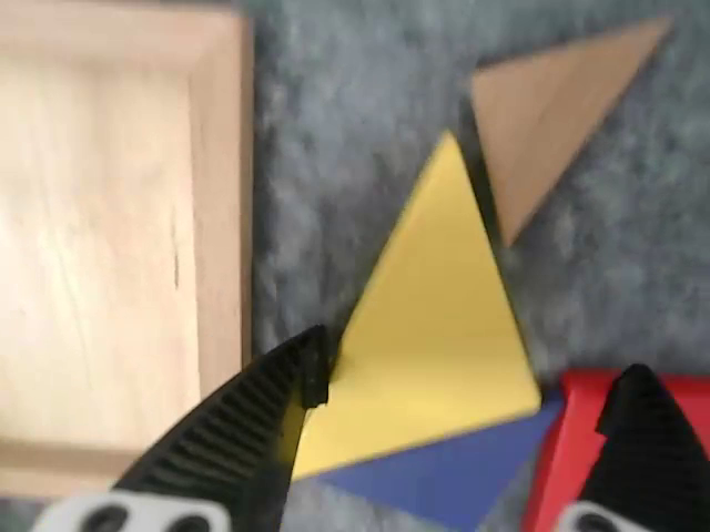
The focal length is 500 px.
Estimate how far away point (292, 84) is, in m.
0.100
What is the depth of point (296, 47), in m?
0.097
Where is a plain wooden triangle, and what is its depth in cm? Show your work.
Location: (550, 110)
Edges: (497, 64), (590, 134)
Size in the image = √((590 - 497)² + (134 - 64)²) = 116 px
Actual size ≈ 2.2 cm
Depth = focal length × actual size / size in the image = 500 × 2.2 / 116 = 9.5 cm
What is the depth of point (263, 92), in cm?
10.0
